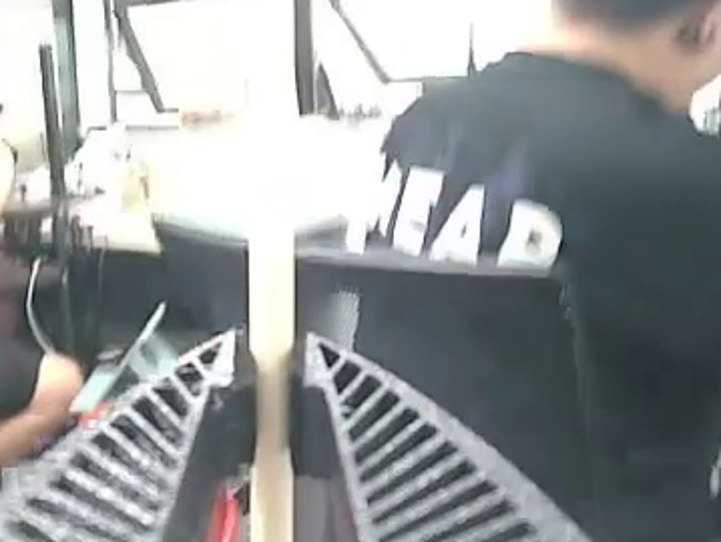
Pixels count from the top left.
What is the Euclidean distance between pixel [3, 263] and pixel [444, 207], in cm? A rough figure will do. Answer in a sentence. They're about 91 centimetres apart.
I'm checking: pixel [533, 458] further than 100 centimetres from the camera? Nope
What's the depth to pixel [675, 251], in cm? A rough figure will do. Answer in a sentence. It's roughly 60 centimetres from the lens.
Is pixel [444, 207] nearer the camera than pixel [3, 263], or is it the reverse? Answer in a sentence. The nearer one is pixel [444, 207].
